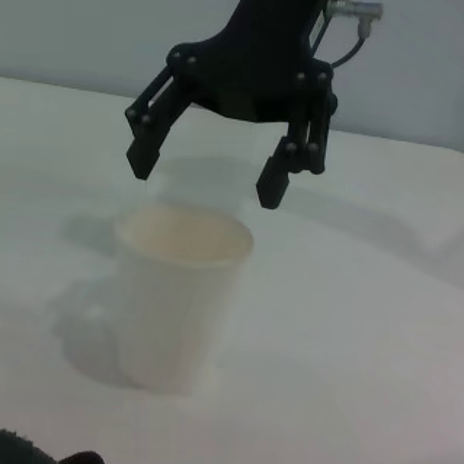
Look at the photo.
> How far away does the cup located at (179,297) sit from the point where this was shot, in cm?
43 cm
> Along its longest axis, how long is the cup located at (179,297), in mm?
98 mm
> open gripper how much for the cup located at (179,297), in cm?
6 cm
